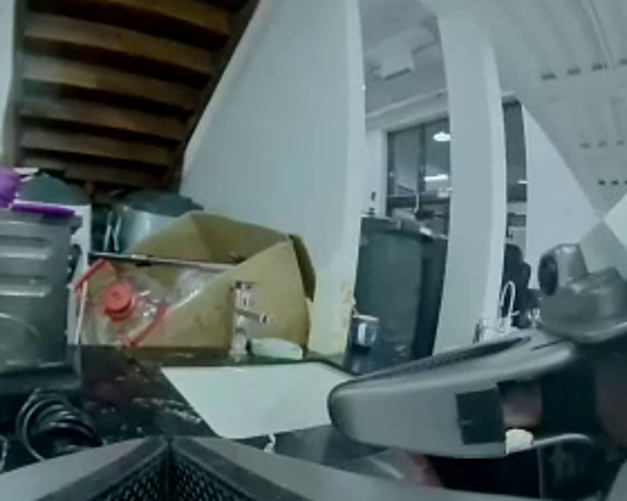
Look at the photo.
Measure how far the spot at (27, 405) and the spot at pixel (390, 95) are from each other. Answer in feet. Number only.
12.2

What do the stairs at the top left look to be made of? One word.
Wood

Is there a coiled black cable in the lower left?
Yes, there's a coiled black cable in the lower left.

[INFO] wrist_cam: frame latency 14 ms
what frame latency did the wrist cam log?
The log shows a frame latency of 14 ms.

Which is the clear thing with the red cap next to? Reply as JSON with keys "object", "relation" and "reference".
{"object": "clear thing with red cap", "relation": "next to", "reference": "open brown box"}

